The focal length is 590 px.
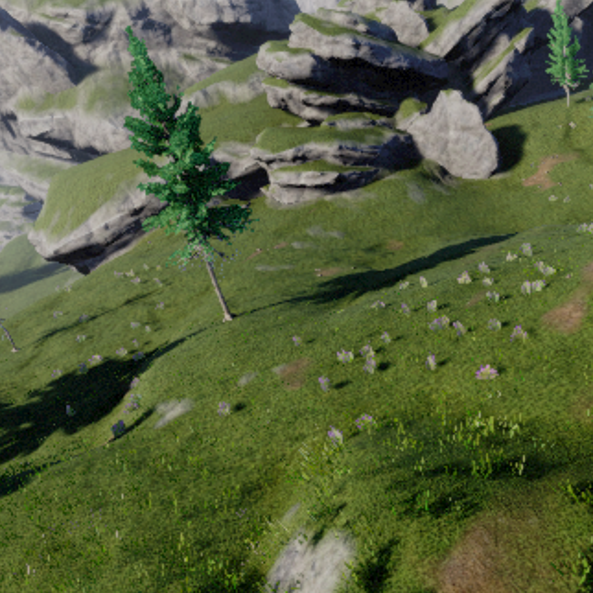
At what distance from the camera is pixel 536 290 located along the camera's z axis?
77.8 feet

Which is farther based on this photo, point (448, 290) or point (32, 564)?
point (448, 290)

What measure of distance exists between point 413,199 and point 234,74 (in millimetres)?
30348

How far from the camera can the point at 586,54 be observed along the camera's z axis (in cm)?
6888

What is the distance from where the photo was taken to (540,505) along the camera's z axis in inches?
501

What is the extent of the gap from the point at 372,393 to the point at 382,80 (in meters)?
45.6

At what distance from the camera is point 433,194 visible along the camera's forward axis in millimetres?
52381

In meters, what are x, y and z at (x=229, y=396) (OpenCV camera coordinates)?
(-2.64, 4.16, 25.09)

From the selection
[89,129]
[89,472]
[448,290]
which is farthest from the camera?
[89,129]

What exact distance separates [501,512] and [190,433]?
13.8 m

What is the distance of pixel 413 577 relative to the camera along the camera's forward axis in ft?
38.8

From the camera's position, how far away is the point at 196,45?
254ft

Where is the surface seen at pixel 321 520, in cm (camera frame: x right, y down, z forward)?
(72, 569, 1507)

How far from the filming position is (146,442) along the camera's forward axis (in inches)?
941

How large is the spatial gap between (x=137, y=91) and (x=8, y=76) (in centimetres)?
5856

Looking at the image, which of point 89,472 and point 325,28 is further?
point 325,28

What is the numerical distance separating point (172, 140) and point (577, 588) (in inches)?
1016

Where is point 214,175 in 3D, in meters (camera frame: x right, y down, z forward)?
(-4.04, -6.28, 31.24)

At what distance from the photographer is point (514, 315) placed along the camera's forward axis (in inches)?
904

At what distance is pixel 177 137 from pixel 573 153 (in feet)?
131

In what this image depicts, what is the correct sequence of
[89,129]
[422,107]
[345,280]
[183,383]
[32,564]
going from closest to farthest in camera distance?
[32,564] < [183,383] < [345,280] < [422,107] < [89,129]

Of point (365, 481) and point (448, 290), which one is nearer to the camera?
point (365, 481)

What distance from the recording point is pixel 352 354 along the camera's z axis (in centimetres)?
2477
